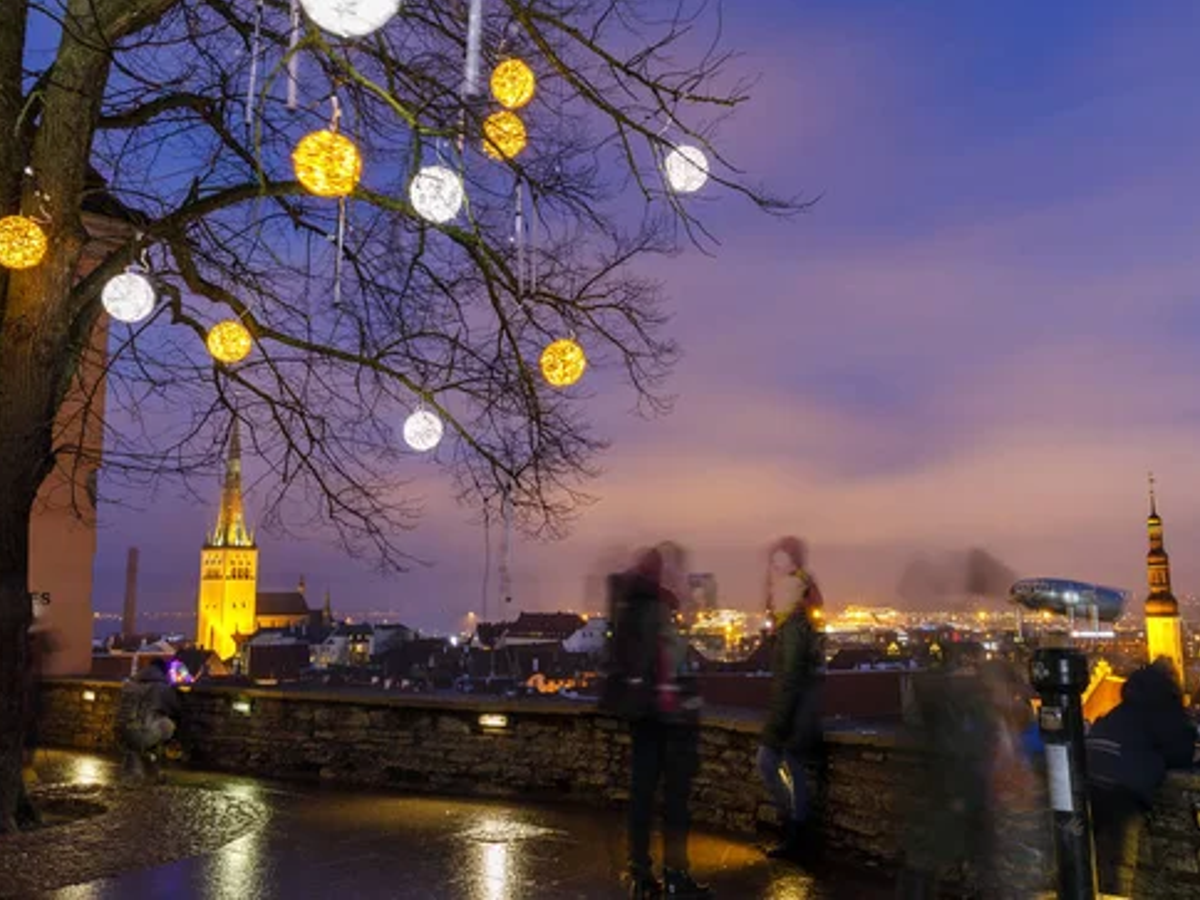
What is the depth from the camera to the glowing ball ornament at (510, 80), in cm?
718.4
